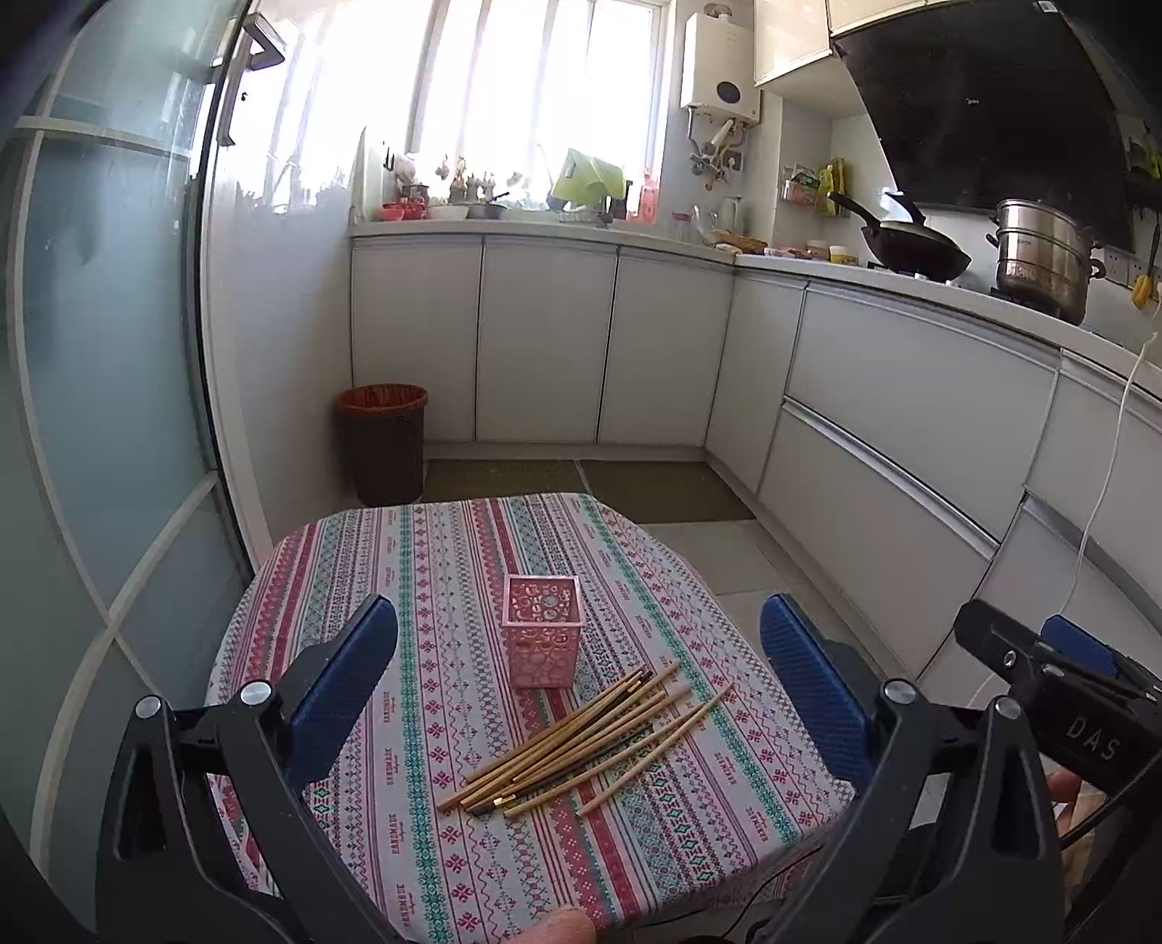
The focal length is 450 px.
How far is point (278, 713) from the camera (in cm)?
6.2
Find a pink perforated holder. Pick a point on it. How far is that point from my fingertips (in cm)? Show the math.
Where the fingertips would meet: pixel (580, 591), depth ≈ 13.1 cm
Pink perforated holder: pixel (546, 650), depth ≈ 41.3 cm
Forward = object depth - fingertip depth = 41.3 - 13.1 = 28.2 cm
Right of the fingertips ≈ -3.4 cm
Down from the fingertips ≈ 13.7 cm
Straight-line distance = √(forward² + right² + down²) = √(28.2² + (-3.4)² + 13.7²) = 31.5 cm
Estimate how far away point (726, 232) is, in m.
1.480
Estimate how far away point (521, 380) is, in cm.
137.7
